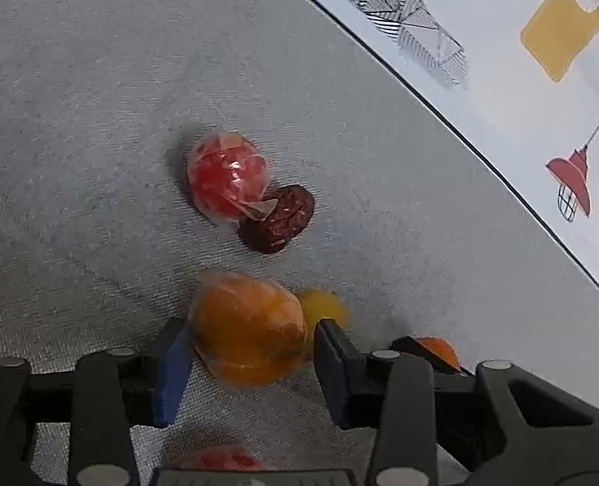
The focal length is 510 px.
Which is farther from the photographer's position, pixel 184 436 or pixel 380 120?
pixel 380 120

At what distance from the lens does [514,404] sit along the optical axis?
0.08m

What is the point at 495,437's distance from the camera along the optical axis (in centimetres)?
7.5

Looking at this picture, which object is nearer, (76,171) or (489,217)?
(76,171)

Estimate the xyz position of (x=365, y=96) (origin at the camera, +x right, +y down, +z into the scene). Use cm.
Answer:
(3.9, -8.3, 28.2)

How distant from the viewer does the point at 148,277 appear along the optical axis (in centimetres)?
17.6

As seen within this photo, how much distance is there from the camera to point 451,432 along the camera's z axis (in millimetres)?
93

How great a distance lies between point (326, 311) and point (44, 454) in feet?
0.37

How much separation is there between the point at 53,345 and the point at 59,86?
3.77 inches

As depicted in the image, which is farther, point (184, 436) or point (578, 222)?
point (578, 222)

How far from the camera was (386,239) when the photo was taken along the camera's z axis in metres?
0.26

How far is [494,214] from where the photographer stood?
0.33m

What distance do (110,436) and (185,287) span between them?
11.4 centimetres

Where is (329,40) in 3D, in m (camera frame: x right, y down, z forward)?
(0.019, -0.116, 0.278)

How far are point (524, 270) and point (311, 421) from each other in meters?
0.21

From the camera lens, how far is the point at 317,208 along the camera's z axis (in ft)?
0.77

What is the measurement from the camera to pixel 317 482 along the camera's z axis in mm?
64
